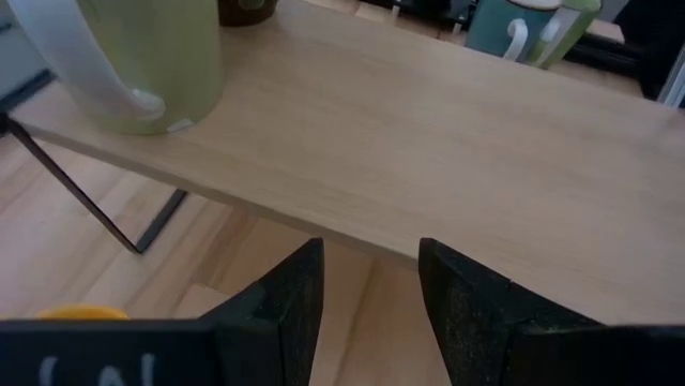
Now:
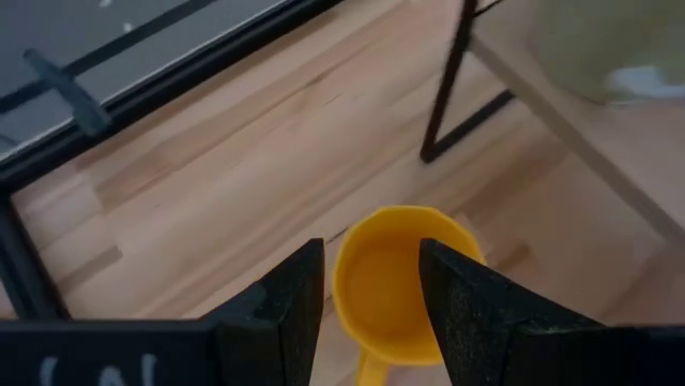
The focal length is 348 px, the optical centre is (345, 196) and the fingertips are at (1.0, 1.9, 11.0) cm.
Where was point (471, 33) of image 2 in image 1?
[14, 120]
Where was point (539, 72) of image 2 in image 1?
[94, 132]
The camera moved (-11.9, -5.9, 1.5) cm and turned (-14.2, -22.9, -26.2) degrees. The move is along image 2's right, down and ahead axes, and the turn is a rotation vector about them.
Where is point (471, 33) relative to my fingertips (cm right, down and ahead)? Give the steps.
Same point in image 1: (14, 120)
Lens distortion: small
Without the rotation = (14, 120) rotated by (14.2, 22.9, 26.2) degrees = (261, -46)
Disparity in x = 261 - 471 = -210 px
Pixels from centre = 261 - 345 = -84 px
Depth = (focal length * move right - pixels from centre * move ahead) / disparity = (348 * (-11.9) - (-84) * 1.5) / (-210) = (-4141.2 - (-126)) / (-210) = -4015.2 / (-210) = 19.1 cm
Right of the camera = (x - centre x) * depth / focal length = (471 - 345) * 19.1 / 348 = 6.9 cm
Down from the camera = (y - centre y) * depth / focal length = (33 - 196) * 19.1 / 348 = -8.9 cm
From the fingertips = (right, down, depth) - fingertips = (6.9, -8.9, 19.1) - (1.0, 1.9, 11.0) = (5.9, -10.8, 8.1) cm
Between the fingers? no
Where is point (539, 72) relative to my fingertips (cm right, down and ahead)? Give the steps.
Same point in image 1: (94, 132)
Lens distortion: small
Without the rotation = (94, 132) rotated by (14.2, 22.9, 26.2) degrees = (313, -15)
Disparity in x = 313 - 539 = -226 px
Pixels from centre = 313 - 345 = -32 px
Depth = (focal length * move right - pixels from centre * move ahead) / disparity = (348 * (-11.9) - (-32) * 1.5) / (-226) = (-4141.2 - (-48)) / (-226) = -4093.2 / (-226) = 18.1 cm
Right of the camera: about 10.3 cm
Down from the camera: about -6.5 cm
From the fingertips = (right, down, depth) - fingertips = (10.3, -6.5, 18.1) - (1.0, 1.9, 11.0) = (9.3, -8.4, 7.1) cm
Between the fingers? no
